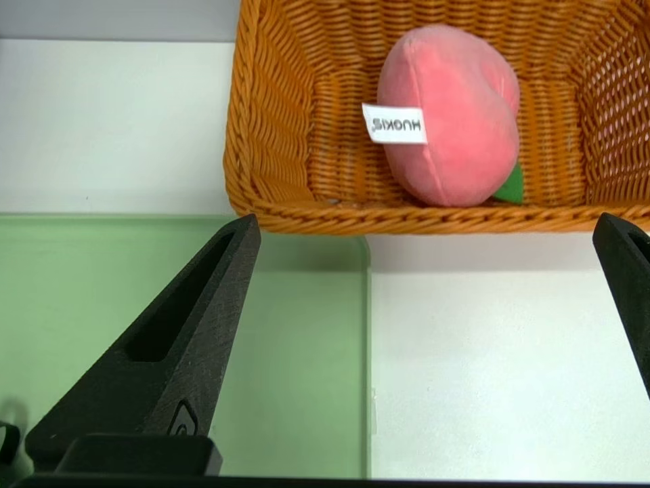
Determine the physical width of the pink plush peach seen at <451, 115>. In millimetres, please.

Something like 97 mm.

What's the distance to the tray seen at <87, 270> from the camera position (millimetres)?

I'd say 330 mm.

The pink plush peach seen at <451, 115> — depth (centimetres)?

Looks like 24.7 cm.

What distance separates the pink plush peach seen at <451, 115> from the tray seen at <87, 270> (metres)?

It comes to 0.291 m.

